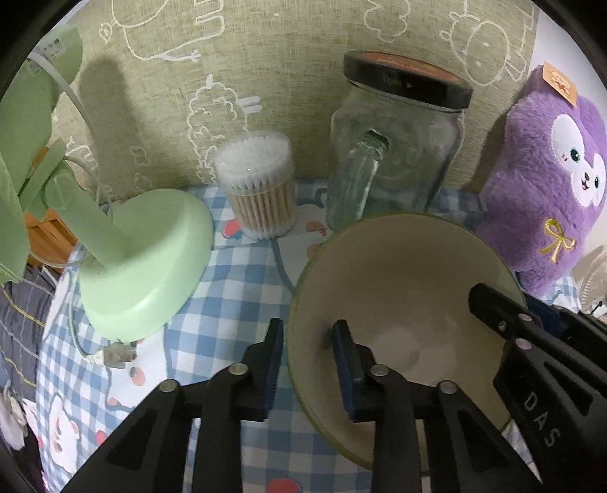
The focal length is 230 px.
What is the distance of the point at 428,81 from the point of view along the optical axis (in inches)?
2.55

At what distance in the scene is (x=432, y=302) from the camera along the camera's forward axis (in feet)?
0.420

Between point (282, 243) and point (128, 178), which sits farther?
point (128, 178)

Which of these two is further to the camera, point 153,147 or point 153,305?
point 153,147

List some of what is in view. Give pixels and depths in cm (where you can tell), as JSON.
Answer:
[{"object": "beige bowl", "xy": [402, 288], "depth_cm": 13.2}, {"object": "glass jar", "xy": [395, 151]}]

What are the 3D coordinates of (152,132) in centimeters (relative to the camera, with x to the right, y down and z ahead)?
(-15.8, -13.6, 17.2)

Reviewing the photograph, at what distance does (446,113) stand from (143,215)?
0.257 m

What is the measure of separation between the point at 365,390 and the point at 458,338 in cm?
8.6

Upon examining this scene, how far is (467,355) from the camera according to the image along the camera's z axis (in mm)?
107

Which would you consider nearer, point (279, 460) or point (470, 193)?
point (279, 460)

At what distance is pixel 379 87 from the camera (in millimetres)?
77

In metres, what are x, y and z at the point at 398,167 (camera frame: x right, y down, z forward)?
(0.047, -0.050, 0.105)

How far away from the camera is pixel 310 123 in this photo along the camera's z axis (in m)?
0.177

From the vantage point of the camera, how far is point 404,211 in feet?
0.382

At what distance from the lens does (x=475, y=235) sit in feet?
0.349

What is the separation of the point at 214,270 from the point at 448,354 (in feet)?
0.596

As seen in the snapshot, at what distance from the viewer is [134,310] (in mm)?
146
